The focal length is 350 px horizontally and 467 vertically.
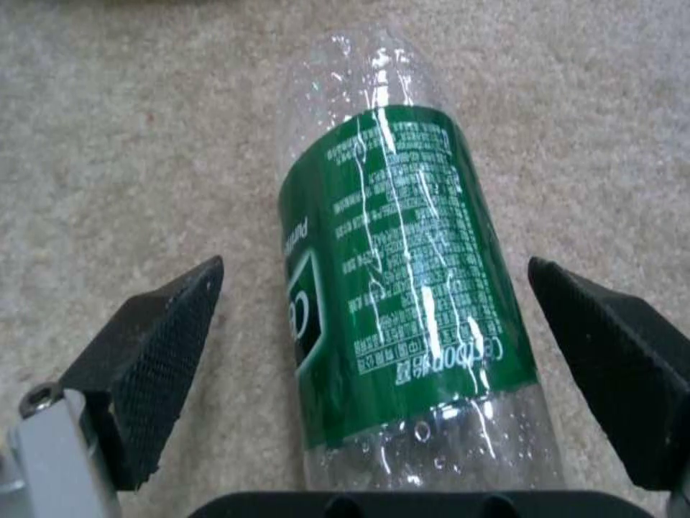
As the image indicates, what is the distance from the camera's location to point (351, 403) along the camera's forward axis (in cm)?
9.1

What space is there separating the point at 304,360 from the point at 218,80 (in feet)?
0.40

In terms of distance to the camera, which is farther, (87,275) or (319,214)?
(87,275)

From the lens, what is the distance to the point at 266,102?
0.17 metres

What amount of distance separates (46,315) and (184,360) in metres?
0.08

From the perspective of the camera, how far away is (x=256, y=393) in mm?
130

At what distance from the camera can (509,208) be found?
161mm

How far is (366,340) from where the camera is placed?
9.4cm

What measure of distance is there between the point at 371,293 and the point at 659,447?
66 millimetres

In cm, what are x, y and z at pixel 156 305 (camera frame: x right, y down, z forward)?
(-4.9, 1.0, 9.0)

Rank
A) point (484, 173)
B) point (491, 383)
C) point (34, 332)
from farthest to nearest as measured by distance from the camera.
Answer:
point (484, 173) > point (34, 332) > point (491, 383)

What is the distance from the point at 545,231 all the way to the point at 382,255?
100 mm

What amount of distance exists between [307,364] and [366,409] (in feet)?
0.07

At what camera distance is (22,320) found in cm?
13.1

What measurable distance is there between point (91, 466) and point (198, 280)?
49mm

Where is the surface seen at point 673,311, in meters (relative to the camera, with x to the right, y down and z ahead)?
(0.139, 0.018, 0.150)

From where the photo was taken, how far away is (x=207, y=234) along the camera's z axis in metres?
0.15

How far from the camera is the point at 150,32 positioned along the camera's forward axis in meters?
0.18

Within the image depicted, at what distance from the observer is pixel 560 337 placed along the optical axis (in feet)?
0.34

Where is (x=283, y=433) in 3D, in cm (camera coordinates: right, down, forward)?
(-2.3, 4.8, 12.6)

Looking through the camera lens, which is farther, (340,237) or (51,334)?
(51,334)

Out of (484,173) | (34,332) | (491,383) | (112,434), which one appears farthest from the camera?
(484,173)

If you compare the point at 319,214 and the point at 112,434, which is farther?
the point at 319,214
